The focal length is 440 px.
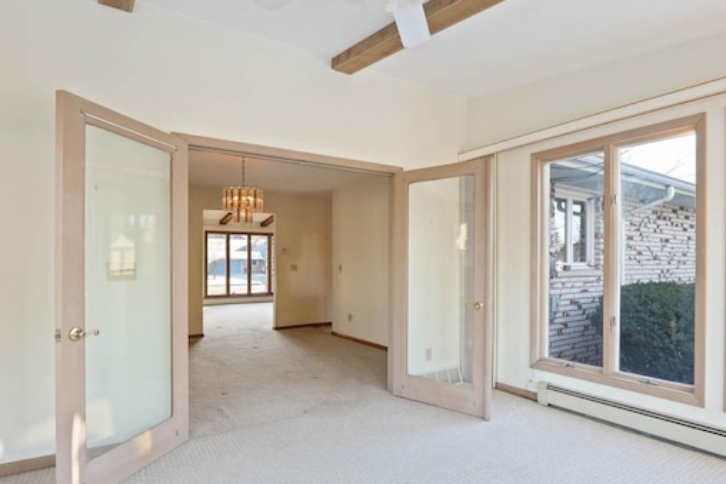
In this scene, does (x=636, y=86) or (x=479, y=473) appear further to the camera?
(x=636, y=86)

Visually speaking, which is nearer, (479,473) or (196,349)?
(479,473)

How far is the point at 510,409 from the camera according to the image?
3.68 metres

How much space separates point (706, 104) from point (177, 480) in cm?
407

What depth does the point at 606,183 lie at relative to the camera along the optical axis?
3564 millimetres

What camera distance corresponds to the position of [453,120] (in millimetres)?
4525

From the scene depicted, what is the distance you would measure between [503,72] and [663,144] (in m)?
1.38

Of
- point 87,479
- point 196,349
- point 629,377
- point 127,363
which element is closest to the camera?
point 87,479

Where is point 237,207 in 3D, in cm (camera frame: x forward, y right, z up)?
(603, -169, 46)

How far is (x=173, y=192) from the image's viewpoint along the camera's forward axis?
2.96 metres

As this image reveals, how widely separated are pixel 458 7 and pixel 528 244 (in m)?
2.19

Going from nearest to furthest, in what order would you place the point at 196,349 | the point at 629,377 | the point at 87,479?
the point at 87,479 < the point at 629,377 < the point at 196,349

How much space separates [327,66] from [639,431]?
3699 millimetres

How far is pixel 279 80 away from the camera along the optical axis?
3.49m

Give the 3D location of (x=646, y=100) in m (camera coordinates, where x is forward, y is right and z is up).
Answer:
(3.20, 2.02, 1.00)

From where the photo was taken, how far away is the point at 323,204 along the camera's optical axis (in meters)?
9.04

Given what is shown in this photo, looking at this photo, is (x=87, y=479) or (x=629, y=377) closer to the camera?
(x=87, y=479)

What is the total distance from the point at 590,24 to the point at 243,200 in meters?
4.38

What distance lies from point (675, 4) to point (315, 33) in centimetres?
230

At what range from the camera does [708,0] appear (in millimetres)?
2666

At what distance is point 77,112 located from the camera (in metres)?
2.22

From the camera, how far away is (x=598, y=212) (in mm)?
3700

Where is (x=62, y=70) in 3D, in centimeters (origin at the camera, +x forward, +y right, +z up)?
(266, -177, 100)
